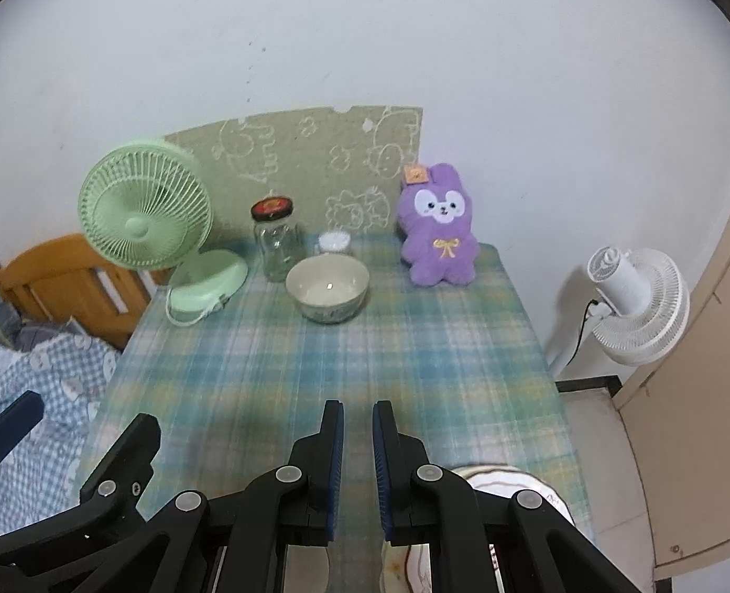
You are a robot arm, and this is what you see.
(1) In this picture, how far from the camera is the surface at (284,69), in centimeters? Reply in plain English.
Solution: The z-distance from the camera to the surface at (284,69) is 44 cm.
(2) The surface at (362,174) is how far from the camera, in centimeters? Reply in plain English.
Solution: The range from the camera to the surface at (362,174) is 59 cm.
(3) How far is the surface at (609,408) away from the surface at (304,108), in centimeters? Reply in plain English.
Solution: The surface at (304,108) lies at a distance from the surface at (609,408) of about 159 cm.
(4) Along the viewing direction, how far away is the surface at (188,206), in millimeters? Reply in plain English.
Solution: Relative to the camera, the surface at (188,206) sits at a depth of 380 mm.
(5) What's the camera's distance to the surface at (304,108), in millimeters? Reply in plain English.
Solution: Seen from the camera, the surface at (304,108) lies at a depth of 496 mm.
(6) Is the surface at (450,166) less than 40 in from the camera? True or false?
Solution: true
